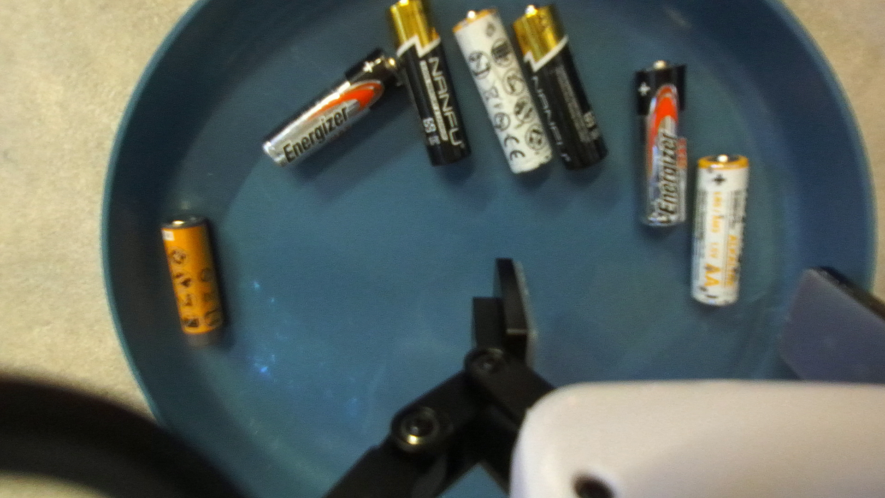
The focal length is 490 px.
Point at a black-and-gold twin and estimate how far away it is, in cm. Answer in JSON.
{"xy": [428, 89], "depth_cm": 14.7}
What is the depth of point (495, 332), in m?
0.12
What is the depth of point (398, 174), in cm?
17.1
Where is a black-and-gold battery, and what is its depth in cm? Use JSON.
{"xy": [562, 92], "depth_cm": 14.6}
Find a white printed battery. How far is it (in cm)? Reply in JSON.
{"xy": [502, 92], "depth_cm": 14.6}
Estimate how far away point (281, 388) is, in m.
0.21
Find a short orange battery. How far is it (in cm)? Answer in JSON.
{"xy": [194, 276], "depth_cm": 17.6}
